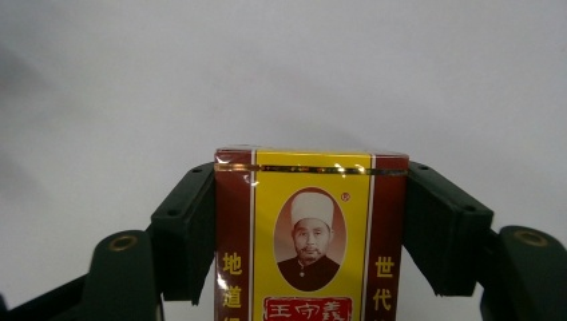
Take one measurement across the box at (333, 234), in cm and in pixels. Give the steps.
True span ≈ 5.6 cm
Endpoints: (217, 234), (401, 234)
Span in pixels = 401 - 217 = 184 px
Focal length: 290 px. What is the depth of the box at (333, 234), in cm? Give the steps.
Depth = focal length · true span / span in pixels = 290 · 5.6 / 184 = 8.8 cm
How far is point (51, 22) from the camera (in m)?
0.195
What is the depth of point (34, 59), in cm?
18.8
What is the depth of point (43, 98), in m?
0.179
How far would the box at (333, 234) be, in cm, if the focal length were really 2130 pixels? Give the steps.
Depth = focal length · true span / span in pixels = 2130 · 5.6 / 184 = 64.8 cm
